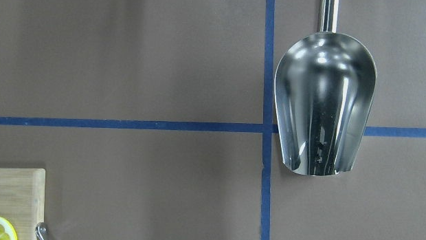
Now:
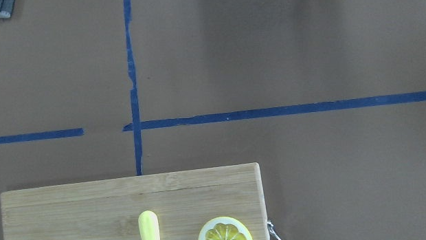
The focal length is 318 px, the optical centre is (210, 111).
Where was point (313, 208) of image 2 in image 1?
[86, 218]
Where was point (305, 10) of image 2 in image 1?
[110, 32]
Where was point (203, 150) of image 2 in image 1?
out of view
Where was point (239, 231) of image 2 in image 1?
[5, 231]
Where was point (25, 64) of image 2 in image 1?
out of view
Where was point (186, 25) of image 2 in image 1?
[6, 29]
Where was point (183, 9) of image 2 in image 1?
[6, 14]
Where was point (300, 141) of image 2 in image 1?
[85, 153]
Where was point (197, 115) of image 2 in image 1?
[0, 116]
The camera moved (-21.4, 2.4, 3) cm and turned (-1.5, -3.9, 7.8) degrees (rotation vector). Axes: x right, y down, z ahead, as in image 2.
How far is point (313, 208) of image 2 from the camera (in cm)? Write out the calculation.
Match in image 1: (86, 218)
Lens distortion: small
Corrected for the turn = (86, 218) rotated by (1.5, 3.9, -7.8) degrees = (126, 220)
Shift in x = 126 - 313 = -187 px
Pixels from centre = 126 - 210 = -84 px
Depth = (focal length · move right - pixels from centre · move ahead) / shift = (318 · (-21.4) - (-84) · 3) / (-187) = (-6805.2 - (-252)) / (-187) = -6553.2 / (-187) = 35.0 cm
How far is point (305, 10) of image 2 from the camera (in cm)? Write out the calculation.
Match in image 1: (110, 32)
Lens distortion: small
Corrected for the turn = (110, 32) rotated by (1.5, 3.9, -7.8) degrees = (123, 37)
Shift in x = 123 - 305 = -182 px
Pixels from centre = 123 - 210 = -87 px
Depth = (focal length · move right - pixels from centre · move ahead) / shift = (318 · (-21.4) - (-87) · 3) / (-182) = (-6805.2 - (-261)) / (-182) = -6544.2 / (-182) = 36.0 cm
